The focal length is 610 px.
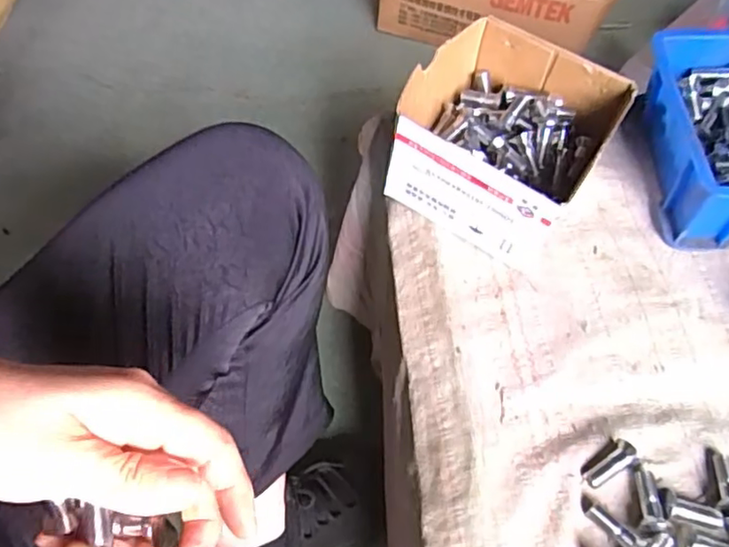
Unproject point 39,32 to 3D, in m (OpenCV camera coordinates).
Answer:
(-0.570, -0.422, 1.062)

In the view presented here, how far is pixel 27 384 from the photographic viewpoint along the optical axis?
21.6cm

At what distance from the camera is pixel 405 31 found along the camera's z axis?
108.1cm

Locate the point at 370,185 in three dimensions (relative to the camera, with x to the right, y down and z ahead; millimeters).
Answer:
(6, -85, 589)

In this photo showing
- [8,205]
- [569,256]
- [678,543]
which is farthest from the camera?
[8,205]

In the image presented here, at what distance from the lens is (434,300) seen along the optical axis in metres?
0.443

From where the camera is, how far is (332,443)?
2.217 ft

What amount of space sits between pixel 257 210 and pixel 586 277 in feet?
0.835

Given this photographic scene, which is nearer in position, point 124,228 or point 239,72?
point 124,228

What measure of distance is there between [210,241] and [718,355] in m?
0.362

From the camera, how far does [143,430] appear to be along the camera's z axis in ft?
0.762

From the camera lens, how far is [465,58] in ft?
1.657

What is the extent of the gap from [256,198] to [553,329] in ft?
0.750

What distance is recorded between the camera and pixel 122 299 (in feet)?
1.218

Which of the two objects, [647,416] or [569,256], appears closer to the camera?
[647,416]

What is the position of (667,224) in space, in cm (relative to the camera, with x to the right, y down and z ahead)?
(24.2, -3.9, 49.0)

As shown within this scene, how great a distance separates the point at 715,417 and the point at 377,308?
13.17 inches

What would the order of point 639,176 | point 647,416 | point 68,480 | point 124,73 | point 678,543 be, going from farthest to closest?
point 124,73
point 639,176
point 647,416
point 678,543
point 68,480

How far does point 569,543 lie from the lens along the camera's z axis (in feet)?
1.177

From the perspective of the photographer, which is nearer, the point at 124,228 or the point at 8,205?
the point at 124,228

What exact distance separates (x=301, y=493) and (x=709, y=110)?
1.588ft

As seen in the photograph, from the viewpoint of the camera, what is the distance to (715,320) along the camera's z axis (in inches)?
17.69

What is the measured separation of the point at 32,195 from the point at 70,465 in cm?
76.3
